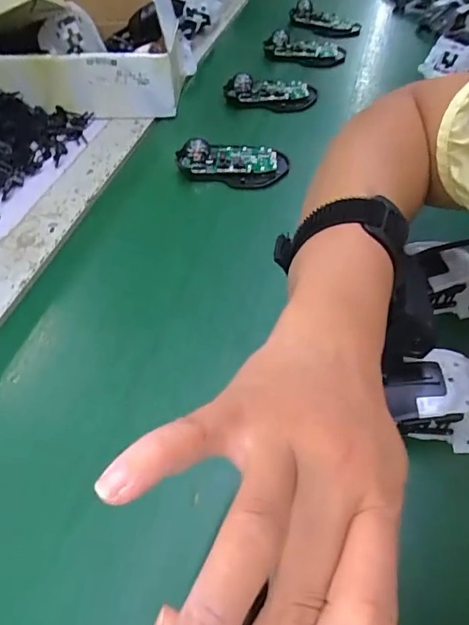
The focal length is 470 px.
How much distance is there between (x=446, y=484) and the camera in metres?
0.30

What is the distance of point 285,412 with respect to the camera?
0.16 m

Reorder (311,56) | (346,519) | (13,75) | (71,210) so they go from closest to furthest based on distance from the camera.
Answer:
(346,519) → (71,210) → (13,75) → (311,56)

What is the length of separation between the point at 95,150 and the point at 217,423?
0.46m

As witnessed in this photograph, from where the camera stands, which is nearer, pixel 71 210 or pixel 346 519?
pixel 346 519

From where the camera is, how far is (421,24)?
75.6cm

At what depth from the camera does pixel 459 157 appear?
0.883ft

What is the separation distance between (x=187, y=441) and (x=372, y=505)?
5.9 centimetres

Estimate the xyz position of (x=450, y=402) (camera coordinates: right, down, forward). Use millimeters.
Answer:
(131, 54, 285)

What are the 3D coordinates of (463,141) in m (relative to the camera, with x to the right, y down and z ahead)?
(0.131, -0.098, 0.268)

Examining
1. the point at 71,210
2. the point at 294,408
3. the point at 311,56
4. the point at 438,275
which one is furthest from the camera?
the point at 311,56

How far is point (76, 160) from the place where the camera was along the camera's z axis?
51.1cm

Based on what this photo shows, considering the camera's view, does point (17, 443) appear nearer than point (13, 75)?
Yes

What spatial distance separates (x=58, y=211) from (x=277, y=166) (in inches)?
8.86

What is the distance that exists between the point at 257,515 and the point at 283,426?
0.04 metres

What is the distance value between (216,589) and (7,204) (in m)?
0.46

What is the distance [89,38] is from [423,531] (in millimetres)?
627

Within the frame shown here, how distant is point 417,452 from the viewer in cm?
30.4

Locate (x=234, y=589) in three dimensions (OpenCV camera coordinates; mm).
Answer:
(0, 69, 117)

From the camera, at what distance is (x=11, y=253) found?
1.355ft

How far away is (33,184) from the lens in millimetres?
492

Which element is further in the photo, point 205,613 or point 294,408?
point 294,408

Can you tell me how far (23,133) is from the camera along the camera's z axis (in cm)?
53.2
